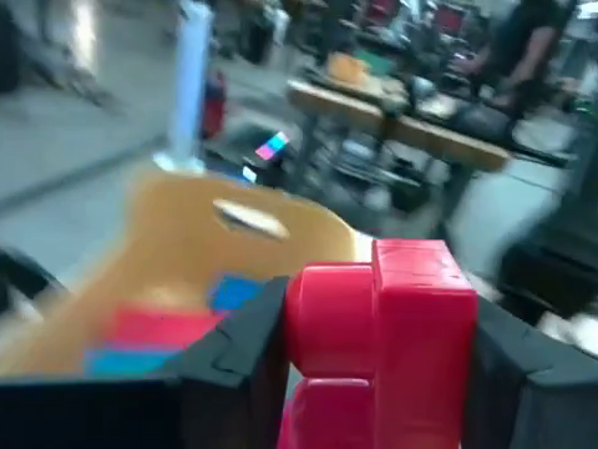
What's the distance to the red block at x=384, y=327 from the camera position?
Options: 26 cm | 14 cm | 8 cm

8 cm

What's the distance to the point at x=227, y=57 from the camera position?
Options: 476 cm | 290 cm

476 cm

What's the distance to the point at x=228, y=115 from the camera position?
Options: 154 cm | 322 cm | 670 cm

322 cm

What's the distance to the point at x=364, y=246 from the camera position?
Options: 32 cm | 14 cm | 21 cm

32 cm

